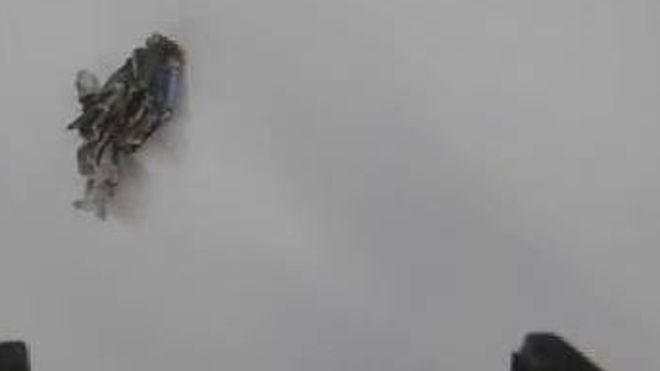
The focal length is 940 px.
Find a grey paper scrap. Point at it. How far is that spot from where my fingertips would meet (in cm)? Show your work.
Where the fingertips would meet: pixel (266, 365), depth ≈ 12.1 cm
Grey paper scrap: pixel (124, 114), depth ≈ 27.0 cm
Forward = object depth − fingertip depth = 27.0 − 12.1 = 14.9 cm
Right of the fingertips ≈ -4.2 cm
Down from the fingertips ≈ -4.1 cm
Straight-line distance = √(forward² + right² + down²) = √(14.9² + (-4.2)² + (-4.1)²) = 16.0 cm
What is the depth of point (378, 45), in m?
0.277
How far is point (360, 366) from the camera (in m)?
0.274
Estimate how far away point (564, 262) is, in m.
0.268
